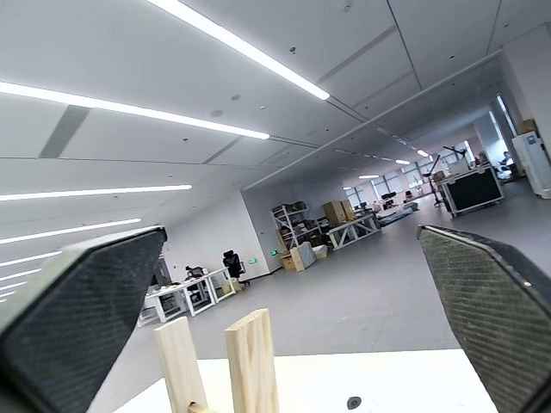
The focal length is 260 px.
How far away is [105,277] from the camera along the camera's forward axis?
6.6 cm

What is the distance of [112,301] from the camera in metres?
0.07

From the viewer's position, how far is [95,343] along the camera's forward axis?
63 millimetres

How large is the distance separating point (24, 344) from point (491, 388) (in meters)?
0.10

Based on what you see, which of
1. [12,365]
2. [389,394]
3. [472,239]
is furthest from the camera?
[389,394]

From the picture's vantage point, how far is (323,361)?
1.833 feet

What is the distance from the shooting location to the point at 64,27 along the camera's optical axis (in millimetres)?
1663

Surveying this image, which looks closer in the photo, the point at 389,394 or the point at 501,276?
the point at 501,276

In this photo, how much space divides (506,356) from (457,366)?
0.45 meters

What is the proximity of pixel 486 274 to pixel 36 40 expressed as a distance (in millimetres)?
2596

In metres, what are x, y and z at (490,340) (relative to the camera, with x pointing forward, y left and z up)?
(0.063, -0.050, -0.029)

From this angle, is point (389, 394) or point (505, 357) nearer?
point (505, 357)

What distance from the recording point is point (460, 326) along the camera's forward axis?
0.246 ft

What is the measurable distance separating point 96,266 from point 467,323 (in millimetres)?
97

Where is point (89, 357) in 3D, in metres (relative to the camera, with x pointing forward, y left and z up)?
(0.061, 0.046, -0.032)

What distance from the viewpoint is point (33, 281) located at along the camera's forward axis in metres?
0.05

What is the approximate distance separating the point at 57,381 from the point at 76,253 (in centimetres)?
2.7

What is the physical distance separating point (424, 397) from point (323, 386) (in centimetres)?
17.8

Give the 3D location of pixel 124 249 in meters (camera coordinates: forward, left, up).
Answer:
(0.072, 0.044, -0.008)

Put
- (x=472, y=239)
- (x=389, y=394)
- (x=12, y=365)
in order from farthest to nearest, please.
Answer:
(x=389, y=394)
(x=472, y=239)
(x=12, y=365)

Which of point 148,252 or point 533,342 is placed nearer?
point 533,342

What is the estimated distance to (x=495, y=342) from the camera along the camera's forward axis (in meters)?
0.06

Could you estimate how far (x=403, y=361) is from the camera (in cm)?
46.4
